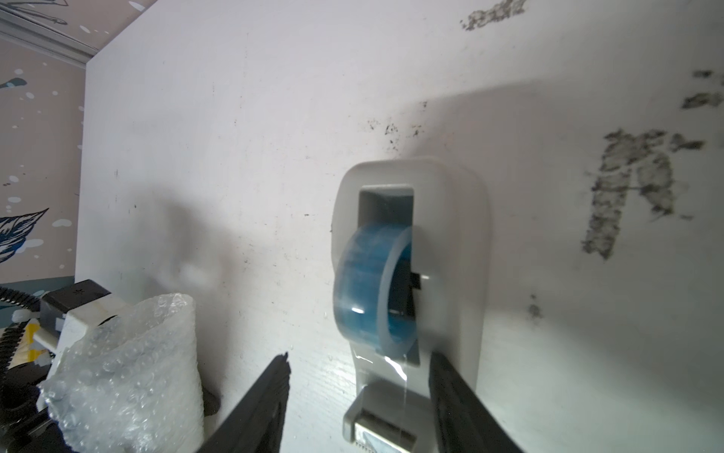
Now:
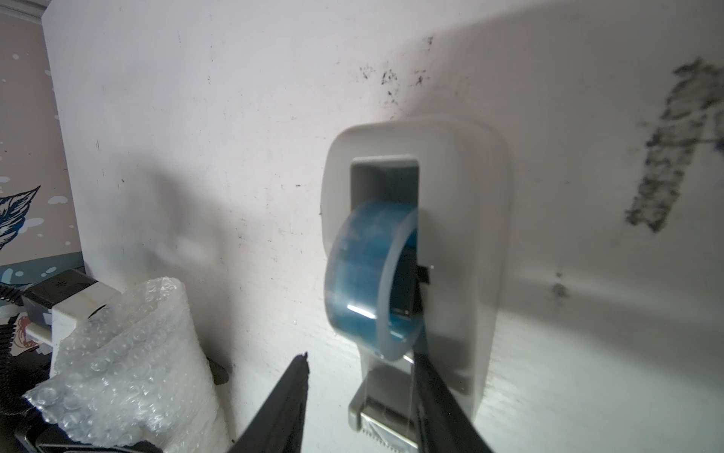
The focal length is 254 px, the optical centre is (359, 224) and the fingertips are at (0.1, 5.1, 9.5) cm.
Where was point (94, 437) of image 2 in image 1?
[84, 446]
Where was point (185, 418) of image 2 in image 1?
[171, 444]
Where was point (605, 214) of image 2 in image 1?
[565, 244]
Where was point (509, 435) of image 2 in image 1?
out of view
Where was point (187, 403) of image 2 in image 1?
[177, 427]
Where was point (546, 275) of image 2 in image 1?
[522, 296]
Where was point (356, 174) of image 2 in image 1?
[363, 199]
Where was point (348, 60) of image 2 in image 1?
[358, 115]
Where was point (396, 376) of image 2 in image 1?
[390, 389]
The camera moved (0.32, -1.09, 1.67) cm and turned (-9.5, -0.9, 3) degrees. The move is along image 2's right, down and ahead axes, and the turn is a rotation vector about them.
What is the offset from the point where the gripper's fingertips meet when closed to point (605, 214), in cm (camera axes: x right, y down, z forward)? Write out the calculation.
Match in image 1: (565, 244)
Lens distortion: small
Without the rotation = (565, 244) rotated by (9.5, 0.9, -3) degrees = (572, 191)
Parallax in x = 572 - 605 = -33 px
Pixels from centre = 572 - 359 = 213 px
Depth = (focal length * move right - pixels from centre * move ahead) / parallax = (254 * 0.32 - 213 * 1.67) / (-33) = (81.28 - 355.71) / (-33) = -274.43 / (-33) = 8.3 cm
Right of the camera = (x - centre x) * depth / focal length = (605 - 359) * 8.3 / 254 = 8.0 cm
Down from the camera = (y - centre y) * depth / focal length = (214 - 224) * 8.3 / 254 = -0.3 cm
Offset = (right, down, depth) - fingertips = (8.0, -0.3, 8.3) - (0.1, 5.1, 9.5) = (7.9, -5.4, -1.2) cm
Would the fingertips close on that exact spot? no
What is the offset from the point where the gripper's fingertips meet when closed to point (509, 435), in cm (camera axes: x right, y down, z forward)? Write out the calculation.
Match in image 1: out of view, so can't triangulate
Depth by eye ~ 11.4 cm
Right of the camera ~ 6.7 cm
Down from the camera ~ 8.8 cm
Offset = (right, down, depth) - fingertips = (6.7, 8.8, 11.4) - (0.1, 5.1, 9.5) = (6.6, 3.7, 1.9) cm
Would the fingertips close on that exact spot? no
